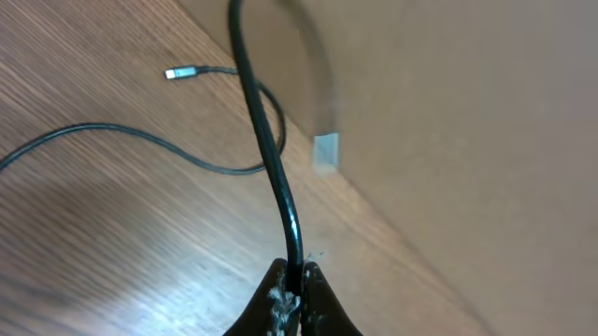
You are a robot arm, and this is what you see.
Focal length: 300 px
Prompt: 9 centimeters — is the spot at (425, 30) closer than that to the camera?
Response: no

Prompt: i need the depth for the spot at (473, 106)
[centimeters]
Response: About 23.9 centimeters.

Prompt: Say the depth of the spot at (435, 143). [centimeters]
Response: Estimated at 28.1 centimeters.

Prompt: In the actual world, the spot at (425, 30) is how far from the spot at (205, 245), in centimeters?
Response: I get 25.1 centimeters.

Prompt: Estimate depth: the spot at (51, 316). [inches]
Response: Roughly 8.3 inches.

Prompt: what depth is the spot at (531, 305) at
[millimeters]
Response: Around 387 millimeters.

